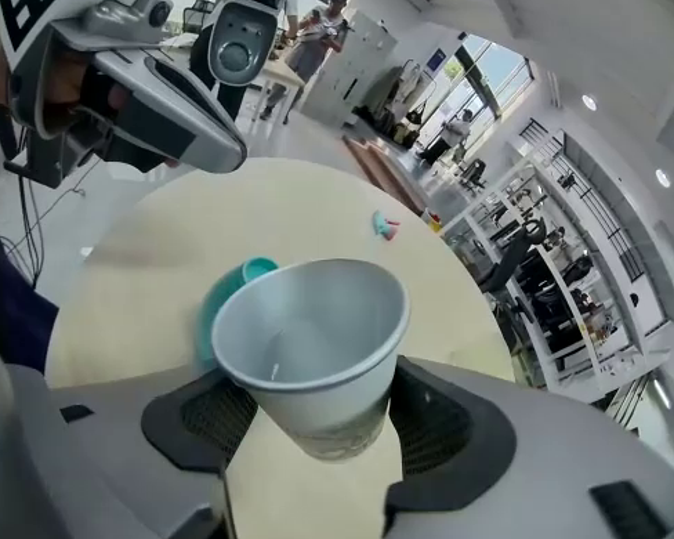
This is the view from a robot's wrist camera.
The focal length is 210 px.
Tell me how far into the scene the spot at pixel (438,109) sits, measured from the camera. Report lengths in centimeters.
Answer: It's roughly 401.1 centimeters from the lens.
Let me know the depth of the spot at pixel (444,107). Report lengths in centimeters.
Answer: 396.4 centimeters, roughly.
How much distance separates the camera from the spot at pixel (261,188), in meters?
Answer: It's about 0.362 meters away.
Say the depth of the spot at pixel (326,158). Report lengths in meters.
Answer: It's about 2.459 meters away.
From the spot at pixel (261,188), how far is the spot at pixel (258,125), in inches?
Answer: About 97.9 inches, straight-line.
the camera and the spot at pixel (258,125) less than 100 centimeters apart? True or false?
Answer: False.
